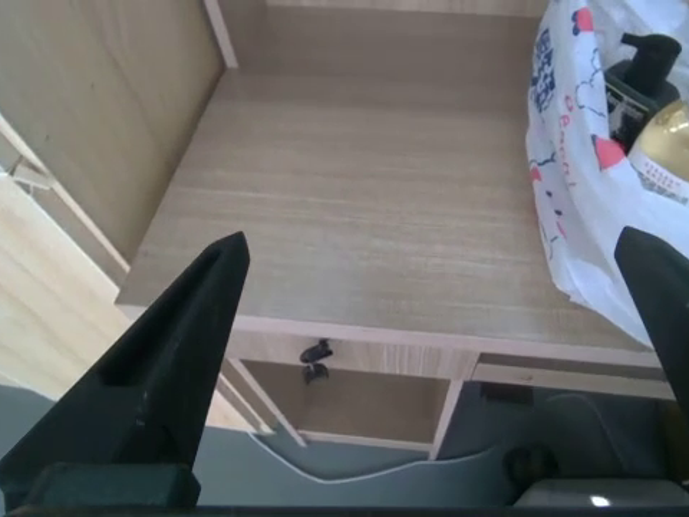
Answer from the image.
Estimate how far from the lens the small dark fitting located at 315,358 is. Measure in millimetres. 427 mm.
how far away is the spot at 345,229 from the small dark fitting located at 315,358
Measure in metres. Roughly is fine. 0.12 m.
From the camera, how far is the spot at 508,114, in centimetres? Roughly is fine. 51 cm.
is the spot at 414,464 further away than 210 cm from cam No.
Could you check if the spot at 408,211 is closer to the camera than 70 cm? Yes.
